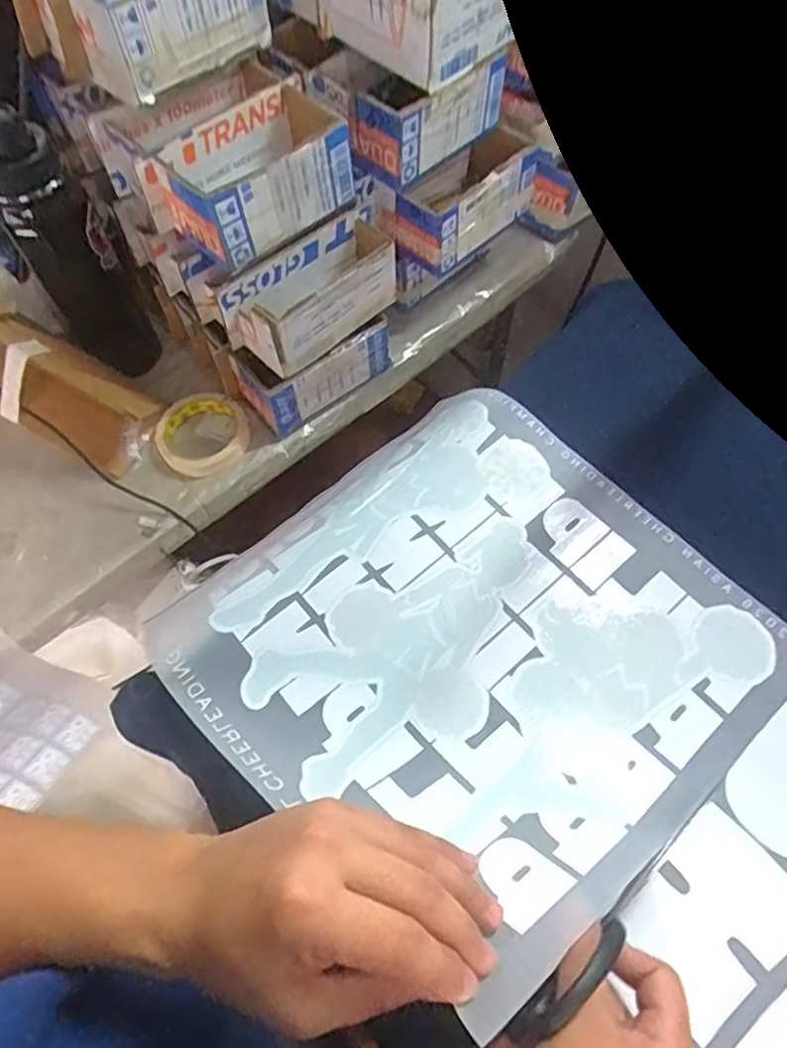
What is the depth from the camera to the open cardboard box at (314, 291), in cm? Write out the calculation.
Edge pixels: (233, 347), (385, 233)
Physical size parallel to the image plane: about 18.3 cm
Size in the image = sqrt((385 - 233)^2 + (347 - 233)^2) = 190 px
Focal length: about 620 px
Depth = focal length * physical size / size in the image = 620 * 18.3 / 190 = 59.7 cm
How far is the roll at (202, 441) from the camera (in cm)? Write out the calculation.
Edge pixels: (153, 436), (250, 436)
Physical size parallel to the image plane: about 10.5 cm
Size in the image = 250 - 153 = 97 px
Depth = focal length * physical size / size in the image = 620 * 10.5 / 97 = 67.1 cm
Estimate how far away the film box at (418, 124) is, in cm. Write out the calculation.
Edge pixels: (351, 122), (497, 122)
Physical size parallel to the image plane: about 14.3 cm
Size in the image = 497 - 351 = 146 px
Depth = focal length * physical size / size in the image = 620 * 14.3 / 146 = 60.7 cm
